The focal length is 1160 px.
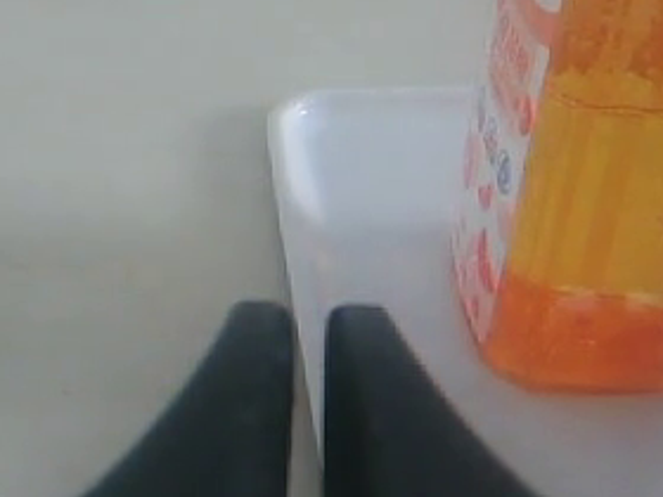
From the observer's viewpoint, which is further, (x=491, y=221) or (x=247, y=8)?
(x=247, y=8)

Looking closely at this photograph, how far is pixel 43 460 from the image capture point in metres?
0.363

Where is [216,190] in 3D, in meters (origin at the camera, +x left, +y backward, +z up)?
(0.047, -0.474, 0.024)

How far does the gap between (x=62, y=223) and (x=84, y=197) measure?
0.018 m

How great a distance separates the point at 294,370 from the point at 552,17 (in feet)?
0.746

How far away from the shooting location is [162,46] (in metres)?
0.568

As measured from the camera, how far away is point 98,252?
44.1cm

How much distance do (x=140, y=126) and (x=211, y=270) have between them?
0.105 meters

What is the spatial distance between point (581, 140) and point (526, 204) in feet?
0.099

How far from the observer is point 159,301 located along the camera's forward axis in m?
0.420

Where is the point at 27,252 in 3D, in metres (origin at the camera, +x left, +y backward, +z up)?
(0.114, -0.439, -0.001)

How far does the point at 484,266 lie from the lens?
39.3 cm

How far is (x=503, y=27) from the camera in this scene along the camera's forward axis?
1.152 feet

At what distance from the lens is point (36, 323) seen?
40.9 cm

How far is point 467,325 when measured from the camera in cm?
41.8

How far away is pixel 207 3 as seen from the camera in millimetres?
607

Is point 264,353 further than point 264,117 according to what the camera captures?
No

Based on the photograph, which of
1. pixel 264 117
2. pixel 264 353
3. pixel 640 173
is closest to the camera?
pixel 264 353

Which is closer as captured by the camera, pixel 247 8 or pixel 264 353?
pixel 264 353

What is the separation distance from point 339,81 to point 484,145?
0.174 m

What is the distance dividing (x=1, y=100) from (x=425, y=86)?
7.66 inches

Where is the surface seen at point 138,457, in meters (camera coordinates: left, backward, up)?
(0.014, -0.084, -0.015)

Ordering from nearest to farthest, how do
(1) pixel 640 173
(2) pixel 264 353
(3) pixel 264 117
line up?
(2) pixel 264 353 → (1) pixel 640 173 → (3) pixel 264 117
